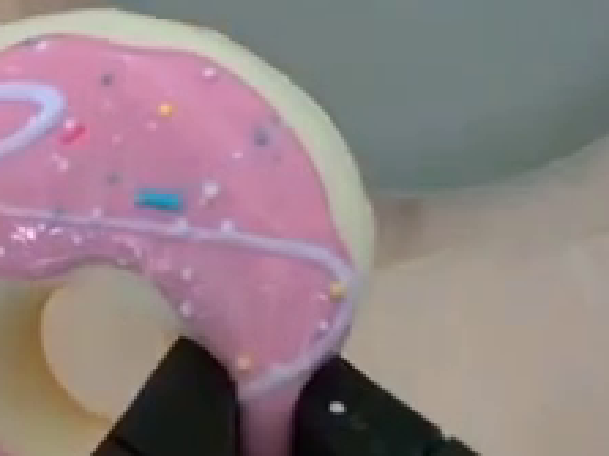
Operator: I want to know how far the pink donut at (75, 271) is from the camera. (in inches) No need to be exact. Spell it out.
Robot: Four inches
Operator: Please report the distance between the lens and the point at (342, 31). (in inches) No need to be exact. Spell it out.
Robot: Eleven inches
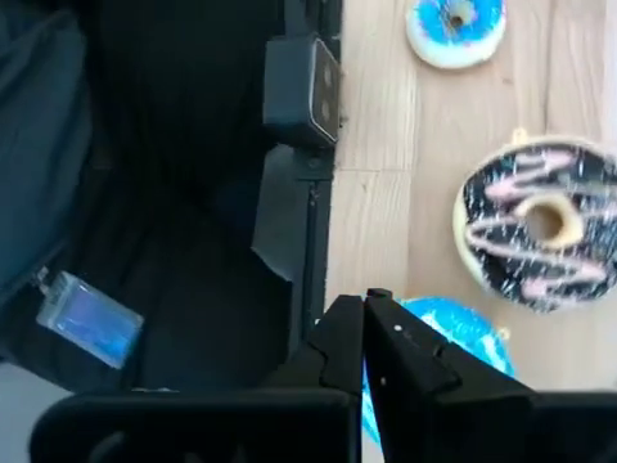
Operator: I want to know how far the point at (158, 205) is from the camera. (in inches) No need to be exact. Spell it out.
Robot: Eighteen inches
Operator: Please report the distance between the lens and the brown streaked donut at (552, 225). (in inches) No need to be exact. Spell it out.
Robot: Seven inches
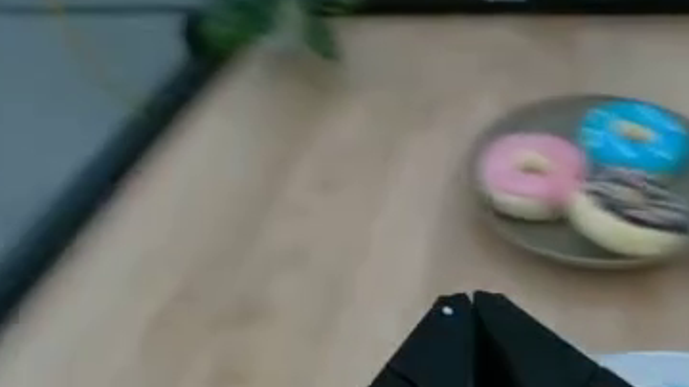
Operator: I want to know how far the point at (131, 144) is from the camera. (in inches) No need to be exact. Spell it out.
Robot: Twenty-four inches
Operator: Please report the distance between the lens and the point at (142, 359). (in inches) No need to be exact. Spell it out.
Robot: Seventeen inches
